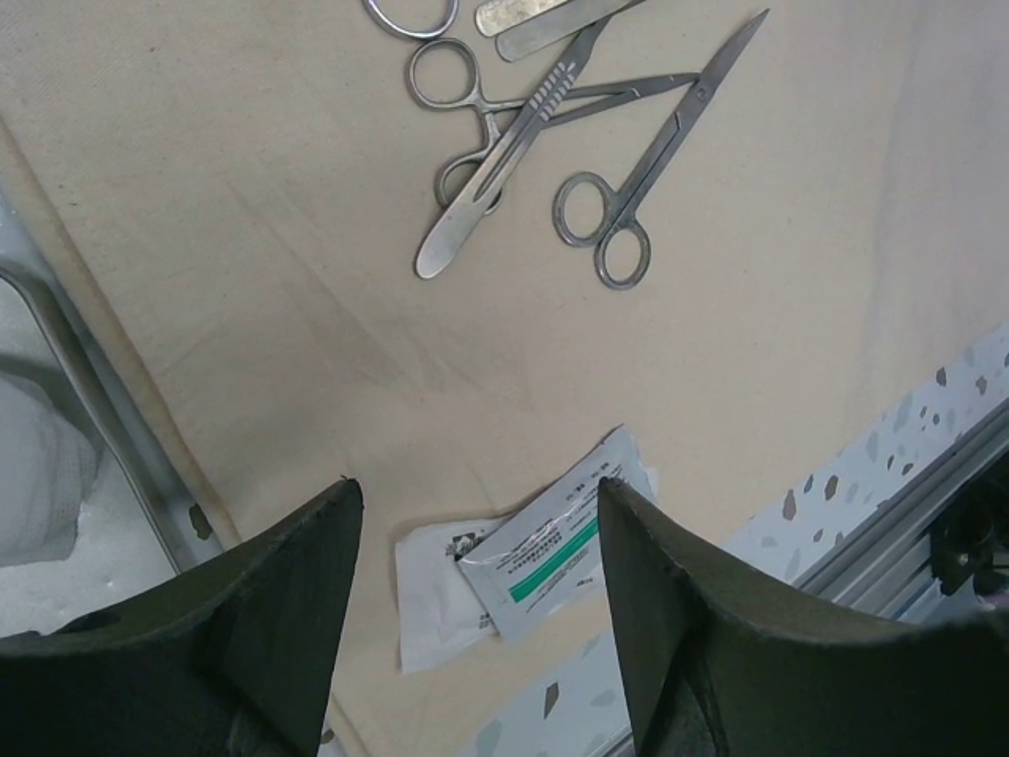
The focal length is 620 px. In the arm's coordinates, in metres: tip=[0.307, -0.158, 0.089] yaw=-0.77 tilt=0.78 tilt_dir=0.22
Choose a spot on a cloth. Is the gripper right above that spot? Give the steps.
Cloth: pixel (48, 458)
Spot straight below the gripper: (385, 414)
Offset right in the picture ≈ -0.092 m
Offset up in the picture ≈ 0.004 m
Picture right, in the arm's axes = (cos(yaw), sin(yaw)) = (cos(-0.77), sin(-0.77)) = (0.718, -0.696)
Picture up, in the arm's axes = (-sin(yaw), cos(yaw)) = (0.696, 0.718)
Move = offset right * picture right + offset up * picture up = -0.092 * (0.718, -0.696) + 0.004 * (0.696, 0.718) = (-0.063, 0.067) m
Goal = tip + move = (0.307, -0.158) + (-0.063, 0.067) = (0.244, -0.091) m
Length of the move = sqrt((-0.063)^2 + 0.067^2) = 0.092 m
Lined up (within 0.02 m)? 0.092 >= 0.02, so no
